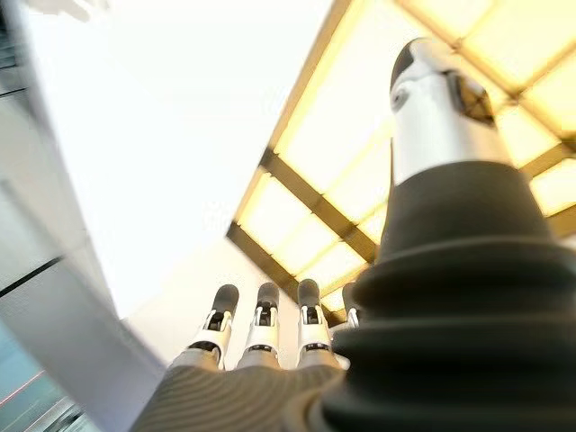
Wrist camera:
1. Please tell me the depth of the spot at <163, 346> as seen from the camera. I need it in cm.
95.5 cm
